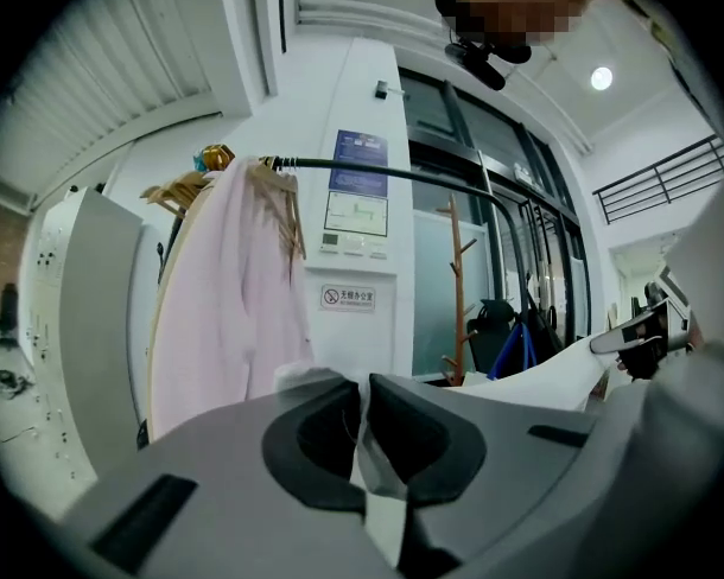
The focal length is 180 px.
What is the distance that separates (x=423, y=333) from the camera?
3.977ft

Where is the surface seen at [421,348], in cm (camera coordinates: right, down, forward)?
(42.3, 41.8, 120.1)

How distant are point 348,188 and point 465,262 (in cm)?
109.4

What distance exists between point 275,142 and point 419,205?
3.706 ft

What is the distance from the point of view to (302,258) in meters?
0.560

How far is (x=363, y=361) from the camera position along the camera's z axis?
0.793m

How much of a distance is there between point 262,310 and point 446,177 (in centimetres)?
192.8

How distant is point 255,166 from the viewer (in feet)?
0.627

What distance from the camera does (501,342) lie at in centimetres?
108.6

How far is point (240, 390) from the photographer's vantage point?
0.545 ft

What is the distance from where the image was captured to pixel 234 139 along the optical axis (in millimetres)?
761

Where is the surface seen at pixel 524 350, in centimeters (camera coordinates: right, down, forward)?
(48.5, 18.6, 41.3)

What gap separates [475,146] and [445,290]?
1639mm

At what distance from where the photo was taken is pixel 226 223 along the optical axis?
16.1cm

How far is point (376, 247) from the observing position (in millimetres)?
815

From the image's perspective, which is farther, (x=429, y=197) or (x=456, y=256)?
(x=429, y=197)

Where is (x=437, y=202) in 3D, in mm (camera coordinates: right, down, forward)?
(661, -769, 1411)

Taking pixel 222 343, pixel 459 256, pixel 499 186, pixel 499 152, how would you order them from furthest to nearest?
pixel 499 152 > pixel 499 186 > pixel 459 256 > pixel 222 343

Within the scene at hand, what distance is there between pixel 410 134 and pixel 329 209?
120.5cm

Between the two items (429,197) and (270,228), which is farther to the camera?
(429,197)

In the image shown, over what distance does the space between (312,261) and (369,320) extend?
0.371m

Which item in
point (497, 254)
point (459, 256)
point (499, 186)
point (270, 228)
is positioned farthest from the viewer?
point (499, 186)

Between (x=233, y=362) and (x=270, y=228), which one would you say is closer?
(x=233, y=362)
